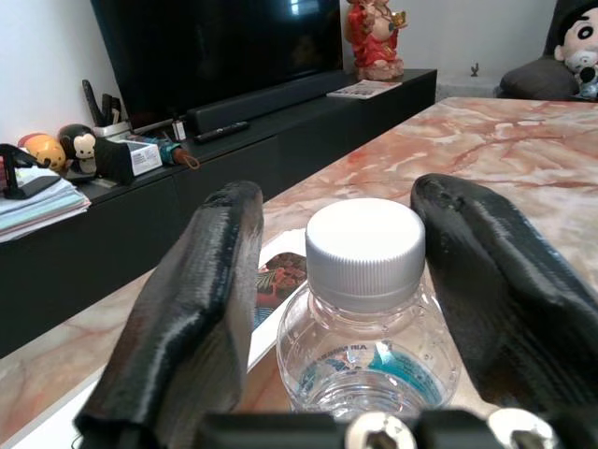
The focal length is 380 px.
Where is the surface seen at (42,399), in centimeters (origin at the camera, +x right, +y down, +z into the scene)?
(-14.9, 10.7, 22.3)

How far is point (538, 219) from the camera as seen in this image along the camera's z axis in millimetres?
328

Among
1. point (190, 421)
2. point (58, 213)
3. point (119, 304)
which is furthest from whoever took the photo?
point (58, 213)

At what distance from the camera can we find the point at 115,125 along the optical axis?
3.982 ft

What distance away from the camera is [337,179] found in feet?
1.486

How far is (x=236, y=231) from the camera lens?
2.98 inches

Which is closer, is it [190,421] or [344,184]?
[190,421]

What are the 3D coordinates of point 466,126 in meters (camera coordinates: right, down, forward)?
(0.254, -0.136, 0.570)

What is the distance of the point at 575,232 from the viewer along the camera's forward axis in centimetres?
30.4

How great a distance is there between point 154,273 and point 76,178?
44.65 inches

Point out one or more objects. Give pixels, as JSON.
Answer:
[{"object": "clear plastic bottle", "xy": [366, 318]}]

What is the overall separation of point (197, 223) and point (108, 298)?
269 millimetres

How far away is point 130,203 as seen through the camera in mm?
945

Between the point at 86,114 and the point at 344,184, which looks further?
the point at 86,114

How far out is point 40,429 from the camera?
0.168 meters

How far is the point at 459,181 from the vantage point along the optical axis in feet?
0.282

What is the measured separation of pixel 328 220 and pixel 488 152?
1.477 feet
